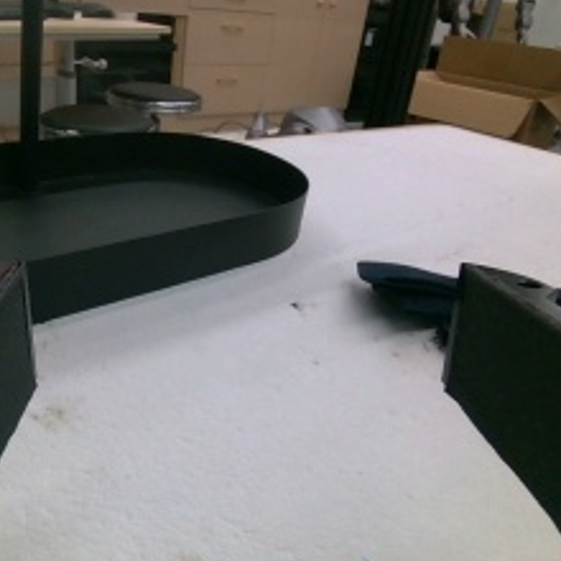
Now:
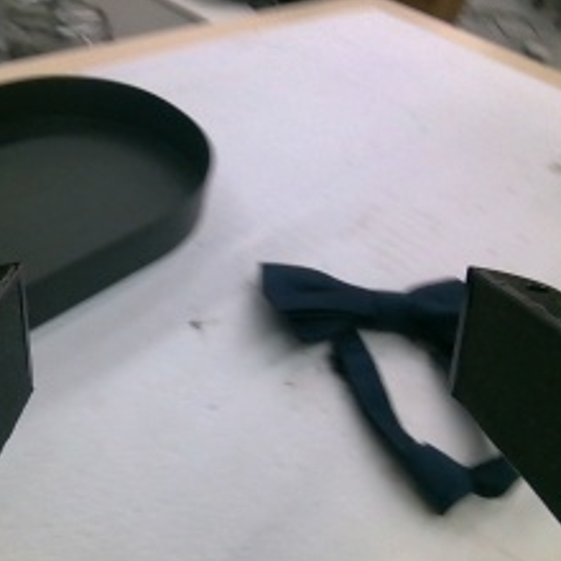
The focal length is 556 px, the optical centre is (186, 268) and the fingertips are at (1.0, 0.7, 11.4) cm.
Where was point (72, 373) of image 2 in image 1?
[175, 327]
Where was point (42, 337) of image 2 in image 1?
[147, 302]
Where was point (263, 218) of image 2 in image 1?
[358, 243]
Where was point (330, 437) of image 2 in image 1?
[438, 397]
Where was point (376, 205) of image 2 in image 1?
[470, 243]
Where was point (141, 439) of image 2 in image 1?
[243, 377]
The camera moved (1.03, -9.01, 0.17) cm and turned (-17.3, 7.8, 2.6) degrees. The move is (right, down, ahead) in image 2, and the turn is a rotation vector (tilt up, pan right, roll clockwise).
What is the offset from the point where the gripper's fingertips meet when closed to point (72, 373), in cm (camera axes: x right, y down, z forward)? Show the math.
In image 1: (175, 327)
Lens distortion: small
Without the rotation = (175, 327) rotated by (17.3, -7.8, -2.6) degrees = (96, 159)
Disparity in y = 159 - 373 = -214 px
Pixels from centre = 159 - 268 = -109 px
Depth = (focal length * move down - pixels from centre * move ahead) / disparity = (556 * (-9.01) - (-109) * 0.17) / (-214) = (-5009.56 - (-18.53)) / (-214) = -4991.03 / (-214) = 23.3 cm
Right of the camera = (x - centre x) * depth / focal length = (72 - 186) * 23.3 / 556 = -4.8 cm
Down from the camera = (y - centre y) * depth / focal length = (373 - 268) * 23.3 / 556 = 4.4 cm
From the fingertips = (right, down, depth) - fingertips = (-4.8, 4.4, 23.3) - (1.0, 0.7, 11.4) = (-5.8, 3.7, 11.9) cm
Between the fingers? no
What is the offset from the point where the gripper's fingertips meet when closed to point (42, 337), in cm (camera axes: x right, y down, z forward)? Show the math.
In image 1: (147, 302)
Lens distortion: small
Without the rotation = (147, 302) rotated by (17.3, -7.8, -2.6) degrees = (65, 134)
Disparity in y = 134 - 337 = -203 px
Pixels from centre = 134 - 268 = -134 px
Depth = (focal length * move down - pixels from centre * move ahead) / disparity = (556 * (-9.01) - (-134) * 0.17) / (-203) = (-5009.56 - (-22.78)) / (-203) = -4986.78 / (-203) = 24.6 cm
Right of the camera = (x - centre x) * depth / focal length = (42 - 186) * 24.6 / 556 = -6.4 cm
Down from the camera = (y - centre y) * depth / focal length = (337 - 268) * 24.6 / 556 = 3.1 cm
From the fingertips = (right, down, depth) - fingertips = (-6.4, 3.1, 24.6) - (1.0, 0.7, 11.4) = (-7.4, 2.4, 13.2) cm
Between the fingers? no
